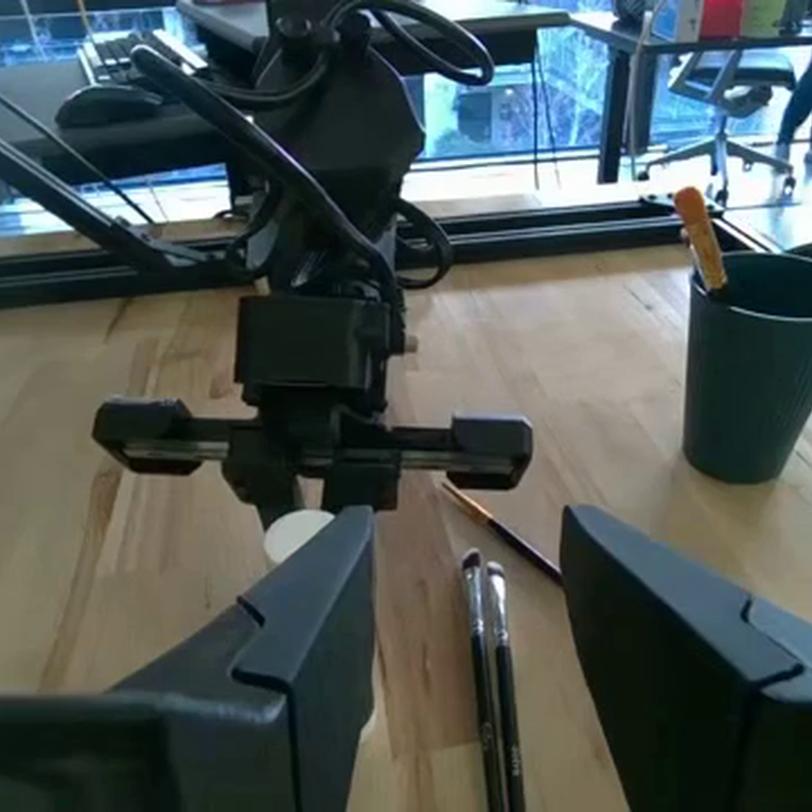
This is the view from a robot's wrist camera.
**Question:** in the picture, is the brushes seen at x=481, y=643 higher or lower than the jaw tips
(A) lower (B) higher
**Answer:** A

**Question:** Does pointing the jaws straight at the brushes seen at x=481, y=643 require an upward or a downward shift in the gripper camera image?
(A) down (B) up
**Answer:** A

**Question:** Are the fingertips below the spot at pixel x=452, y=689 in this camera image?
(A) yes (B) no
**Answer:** B

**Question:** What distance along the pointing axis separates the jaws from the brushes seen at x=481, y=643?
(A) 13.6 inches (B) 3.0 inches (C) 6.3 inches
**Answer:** C

